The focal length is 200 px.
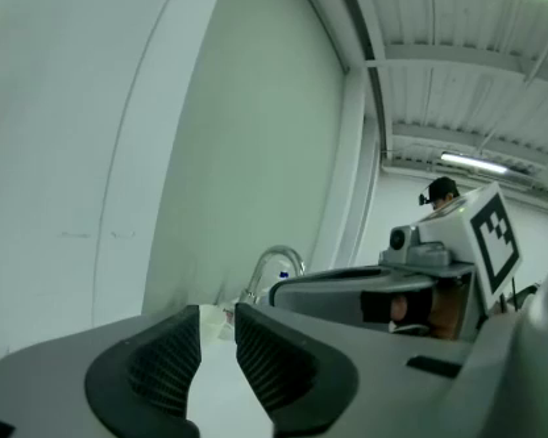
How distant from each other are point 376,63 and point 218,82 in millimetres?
1904

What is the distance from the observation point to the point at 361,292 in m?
0.117

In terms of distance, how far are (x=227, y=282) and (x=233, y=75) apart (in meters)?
0.730

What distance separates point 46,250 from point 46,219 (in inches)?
1.75

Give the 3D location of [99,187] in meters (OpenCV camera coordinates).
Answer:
(-0.233, -0.044, 0.200)

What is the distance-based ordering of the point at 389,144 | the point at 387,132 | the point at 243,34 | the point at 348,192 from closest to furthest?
the point at 243,34, the point at 348,192, the point at 387,132, the point at 389,144

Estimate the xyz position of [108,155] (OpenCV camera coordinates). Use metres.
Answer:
(-0.220, -0.089, 0.202)

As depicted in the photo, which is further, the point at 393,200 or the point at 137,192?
the point at 393,200

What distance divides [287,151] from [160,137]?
73.7cm

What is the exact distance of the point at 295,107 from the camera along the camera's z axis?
0.928m

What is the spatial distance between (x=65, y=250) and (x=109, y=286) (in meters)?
0.095

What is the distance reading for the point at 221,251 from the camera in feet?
2.176

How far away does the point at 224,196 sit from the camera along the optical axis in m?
0.619

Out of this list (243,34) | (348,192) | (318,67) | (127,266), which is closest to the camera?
(127,266)

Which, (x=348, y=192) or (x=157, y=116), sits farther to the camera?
(x=348, y=192)

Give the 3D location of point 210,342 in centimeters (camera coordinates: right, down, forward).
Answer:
(-11.9, 25.9, 35.8)

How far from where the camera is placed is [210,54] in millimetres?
449

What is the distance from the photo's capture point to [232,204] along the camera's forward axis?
0.660m

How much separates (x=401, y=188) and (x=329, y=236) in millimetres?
3231

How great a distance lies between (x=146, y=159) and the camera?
0.253 metres

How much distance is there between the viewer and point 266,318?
0.084 m

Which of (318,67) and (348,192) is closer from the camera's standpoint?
(318,67)

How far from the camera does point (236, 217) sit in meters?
0.693
